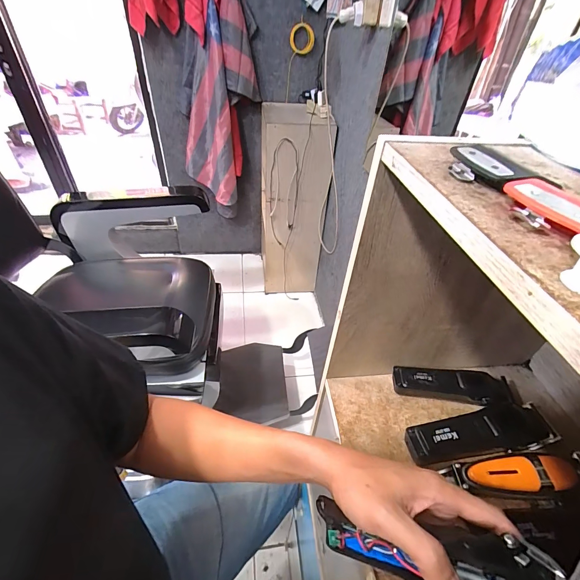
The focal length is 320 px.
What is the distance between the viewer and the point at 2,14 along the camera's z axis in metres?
1.244

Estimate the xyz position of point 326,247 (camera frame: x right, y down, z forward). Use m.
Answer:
(0.179, -0.207, 1.561)

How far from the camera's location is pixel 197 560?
0.488 m

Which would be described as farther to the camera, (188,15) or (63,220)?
(188,15)

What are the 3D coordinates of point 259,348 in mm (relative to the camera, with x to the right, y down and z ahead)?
(-129, 247, 1345)

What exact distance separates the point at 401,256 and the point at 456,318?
0.135 metres

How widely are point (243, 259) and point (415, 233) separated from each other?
1.773 meters

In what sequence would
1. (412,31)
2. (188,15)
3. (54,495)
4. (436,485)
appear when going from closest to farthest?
(54,495) → (436,485) → (188,15) → (412,31)

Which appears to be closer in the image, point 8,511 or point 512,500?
point 8,511

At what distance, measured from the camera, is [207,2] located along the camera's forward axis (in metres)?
1.085

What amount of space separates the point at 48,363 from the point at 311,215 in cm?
137.7

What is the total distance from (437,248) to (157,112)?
1.594 meters

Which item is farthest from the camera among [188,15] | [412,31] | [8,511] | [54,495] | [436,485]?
[412,31]

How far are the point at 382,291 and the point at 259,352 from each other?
1071 mm

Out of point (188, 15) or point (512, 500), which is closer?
point (512, 500)

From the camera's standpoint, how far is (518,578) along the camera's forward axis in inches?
8.44

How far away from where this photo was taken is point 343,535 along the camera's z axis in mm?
270

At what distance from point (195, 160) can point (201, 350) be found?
1085mm

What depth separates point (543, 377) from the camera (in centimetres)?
42.9

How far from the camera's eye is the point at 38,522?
20.1 centimetres

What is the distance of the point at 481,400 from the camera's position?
14.92 inches

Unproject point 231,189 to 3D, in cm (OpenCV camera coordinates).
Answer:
(-29.9, -50.8, 161.4)

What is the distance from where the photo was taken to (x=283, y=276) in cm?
173.5
